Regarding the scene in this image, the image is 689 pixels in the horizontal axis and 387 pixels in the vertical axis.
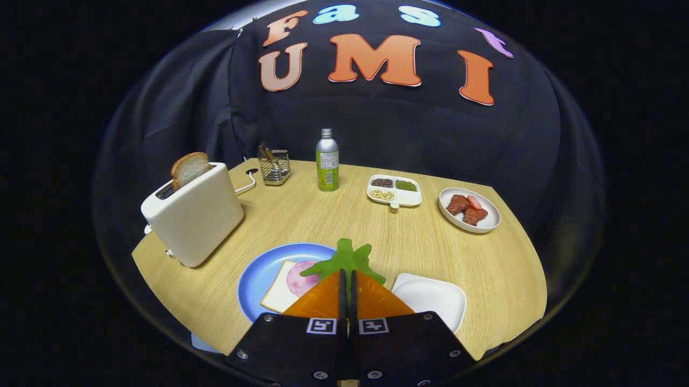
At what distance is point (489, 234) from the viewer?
357 mm

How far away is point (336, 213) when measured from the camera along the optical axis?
441 mm

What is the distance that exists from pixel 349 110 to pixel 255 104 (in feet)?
1.96

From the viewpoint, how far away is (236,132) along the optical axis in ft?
2.84

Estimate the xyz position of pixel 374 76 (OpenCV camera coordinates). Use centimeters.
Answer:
(9.7, -55.5, 51.1)

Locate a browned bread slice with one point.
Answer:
(188, 168)

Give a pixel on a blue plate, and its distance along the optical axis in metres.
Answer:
(264, 269), 0.258 metres

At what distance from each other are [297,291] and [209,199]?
0.25m

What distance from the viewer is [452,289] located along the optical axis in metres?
0.23

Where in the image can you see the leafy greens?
[344,259]

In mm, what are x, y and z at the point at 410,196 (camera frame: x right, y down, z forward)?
(177, -15, 489)

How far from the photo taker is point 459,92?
445mm

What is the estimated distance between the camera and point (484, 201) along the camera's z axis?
0.45 m

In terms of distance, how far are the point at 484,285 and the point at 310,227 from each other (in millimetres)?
406

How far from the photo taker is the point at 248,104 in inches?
30.45

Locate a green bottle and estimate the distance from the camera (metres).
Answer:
(327, 161), 0.470 metres

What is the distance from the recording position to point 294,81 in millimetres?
616

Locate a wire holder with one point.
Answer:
(274, 166)

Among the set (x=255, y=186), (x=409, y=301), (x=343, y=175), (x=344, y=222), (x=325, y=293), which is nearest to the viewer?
(x=325, y=293)

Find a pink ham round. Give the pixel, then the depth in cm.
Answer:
(297, 279), 23.7 cm

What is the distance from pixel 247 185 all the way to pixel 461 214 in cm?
69.5

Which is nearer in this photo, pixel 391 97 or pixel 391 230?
pixel 391 230

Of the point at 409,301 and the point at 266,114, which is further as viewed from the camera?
the point at 266,114
